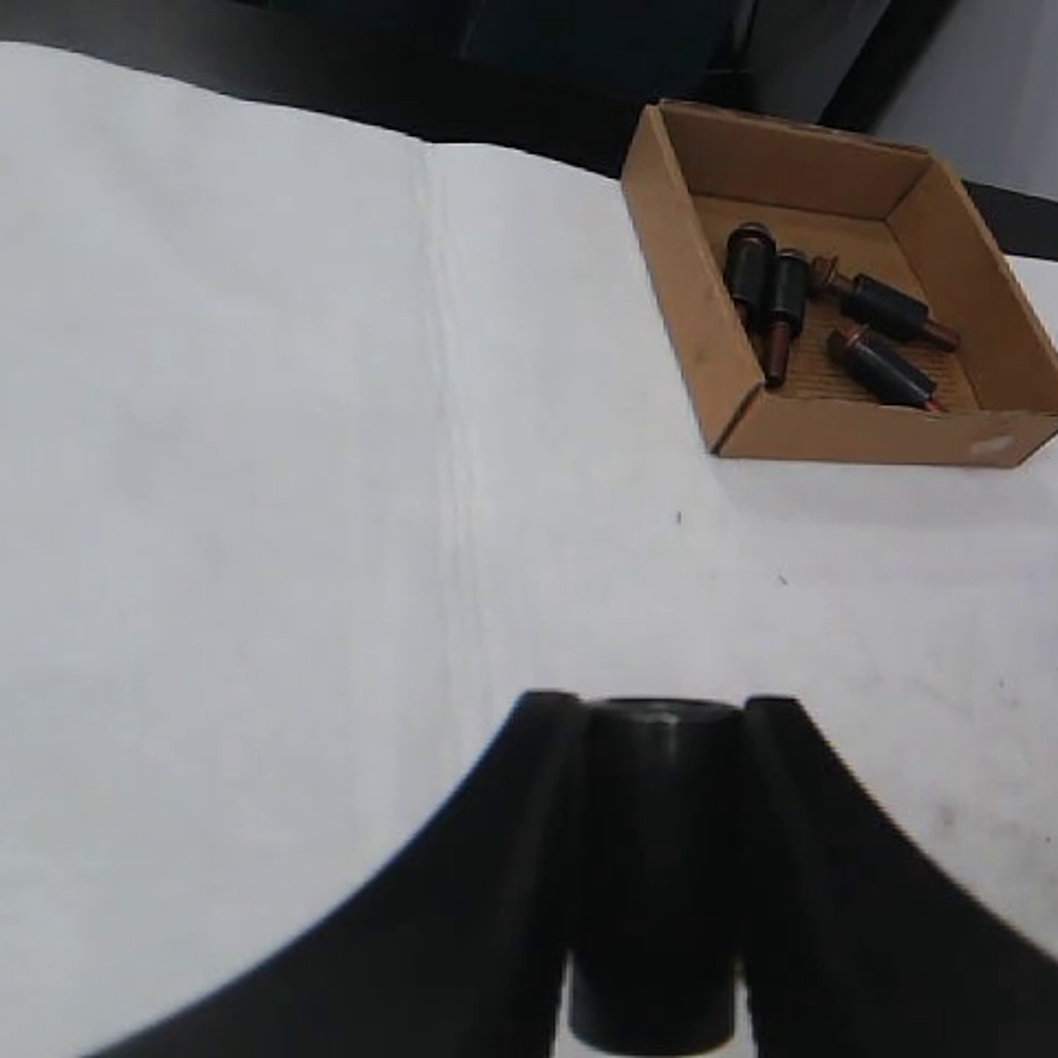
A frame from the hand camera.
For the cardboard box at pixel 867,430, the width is 16 centimeters.
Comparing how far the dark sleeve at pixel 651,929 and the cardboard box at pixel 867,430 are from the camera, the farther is the cardboard box.
